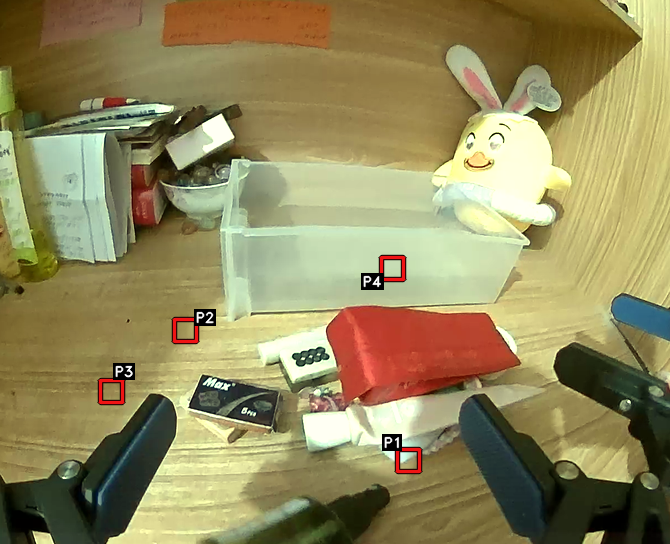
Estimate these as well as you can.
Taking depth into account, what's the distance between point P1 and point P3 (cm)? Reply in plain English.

As the crow flies, point P1 to point P3 is 19 cm.

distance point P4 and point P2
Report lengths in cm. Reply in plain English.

Taking depth into account, point P4 and point P2 are 16 cm apart.

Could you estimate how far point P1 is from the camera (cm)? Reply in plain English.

The photo places point P1 at a depth of 17 cm.

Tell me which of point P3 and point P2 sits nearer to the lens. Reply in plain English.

In this photo, of point P3 and point P2, the one closer to the camera is point P3.

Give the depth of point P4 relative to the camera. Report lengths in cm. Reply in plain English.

The distance from the camera to point P4 is 26 cm.

